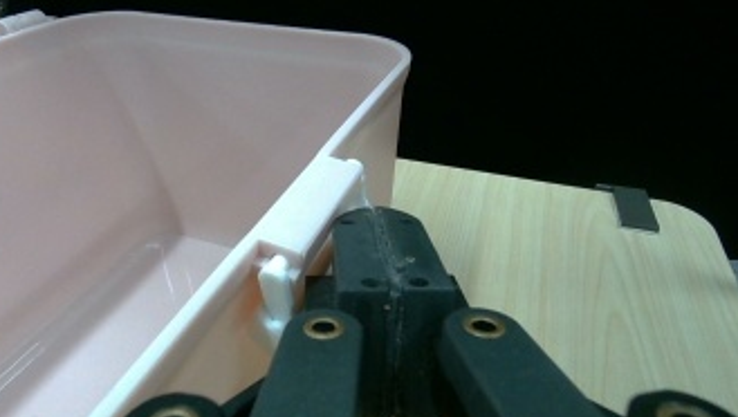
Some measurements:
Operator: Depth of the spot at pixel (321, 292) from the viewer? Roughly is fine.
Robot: approx. 9 centimeters
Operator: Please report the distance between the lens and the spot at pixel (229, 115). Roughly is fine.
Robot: approx. 23 centimeters
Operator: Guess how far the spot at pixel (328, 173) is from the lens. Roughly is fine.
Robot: approx. 10 centimeters
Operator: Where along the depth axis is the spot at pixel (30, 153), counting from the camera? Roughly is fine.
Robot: approx. 20 centimeters
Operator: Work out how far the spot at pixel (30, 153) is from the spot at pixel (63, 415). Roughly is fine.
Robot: approx. 11 centimeters
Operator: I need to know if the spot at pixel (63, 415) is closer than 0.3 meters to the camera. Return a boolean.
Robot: true
